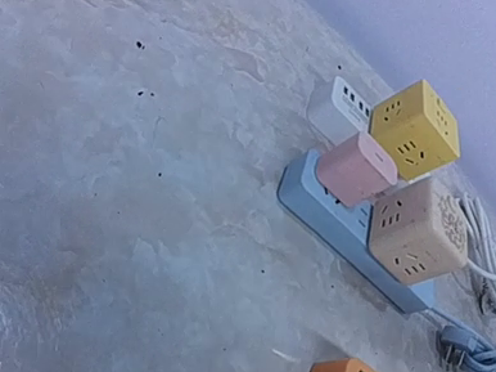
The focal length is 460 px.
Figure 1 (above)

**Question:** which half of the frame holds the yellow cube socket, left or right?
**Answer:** right

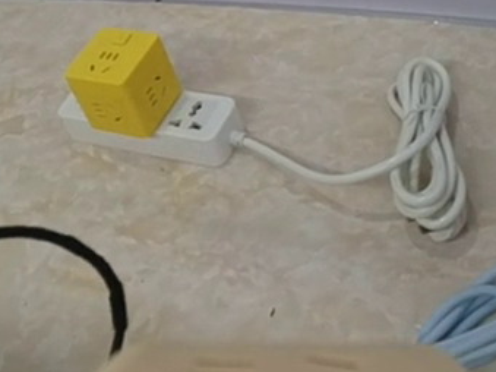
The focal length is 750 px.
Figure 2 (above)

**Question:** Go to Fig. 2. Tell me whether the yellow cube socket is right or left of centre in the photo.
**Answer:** left

